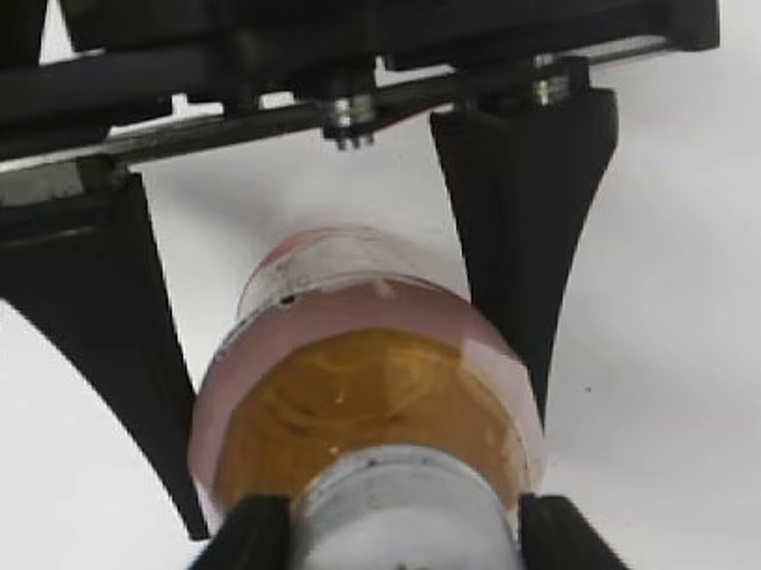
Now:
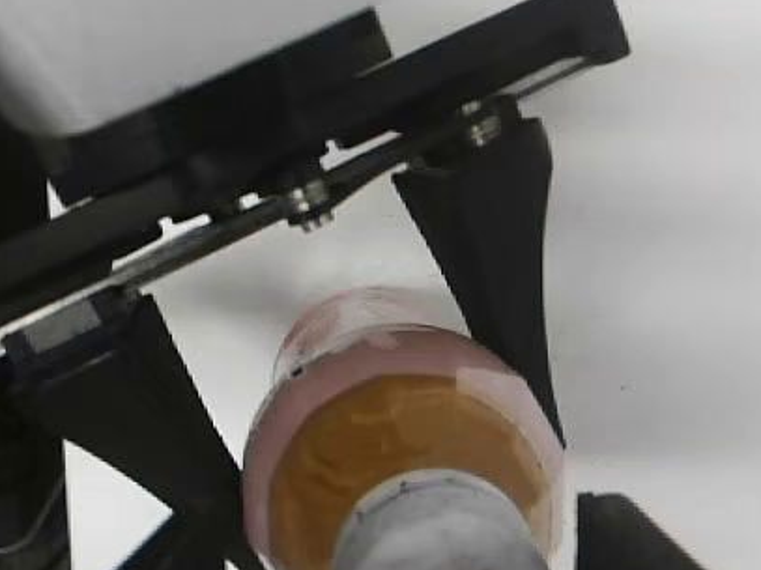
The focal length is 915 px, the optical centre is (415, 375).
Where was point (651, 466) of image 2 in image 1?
[597, 475]
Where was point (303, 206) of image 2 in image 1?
[345, 120]
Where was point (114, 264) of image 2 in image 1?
[112, 131]
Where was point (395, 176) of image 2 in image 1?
[434, 115]
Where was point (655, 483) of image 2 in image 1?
[596, 493]
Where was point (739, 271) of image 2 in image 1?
[733, 303]
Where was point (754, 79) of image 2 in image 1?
out of view
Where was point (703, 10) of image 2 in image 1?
out of view
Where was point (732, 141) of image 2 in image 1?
out of view
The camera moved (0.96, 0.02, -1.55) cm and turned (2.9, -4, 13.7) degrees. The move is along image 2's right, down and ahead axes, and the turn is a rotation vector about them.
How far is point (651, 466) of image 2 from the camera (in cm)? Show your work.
In image 1: (597, 475)
Lens distortion: small
Without the rotation = (597, 475) rotated by (-2.9, 4, -13.7) degrees = (690, 469)
Shift in x = 690 - 651 = 39 px
Pixels from centre = 690 - 415 = 275 px
Depth = (focal length * move right - pixels from centre * move ahead) / shift = (915 * 0.96 - 275 * (-1.55)) / 39 = (878.4 - (-426.25)) / 39 = 1304.65 / 39 = 33.5 cm
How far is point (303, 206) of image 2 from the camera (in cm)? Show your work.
In image 1: (345, 120)
Lens distortion: small
Without the rotation = (345, 120) rotated by (-2.9, 4, -13.7) degrees = (357, 186)
Shift in x = 357 - 303 = 54 px
Pixels from centre = 357 - 415 = -58 px
Depth = (focal length * move right - pixels from centre * move ahead) / shift = (915 * 0.96 - (-58) * (-1.55)) / 54 = (878.4 - 89.9) / 54 = 788.5 / 54 = 14.6 cm
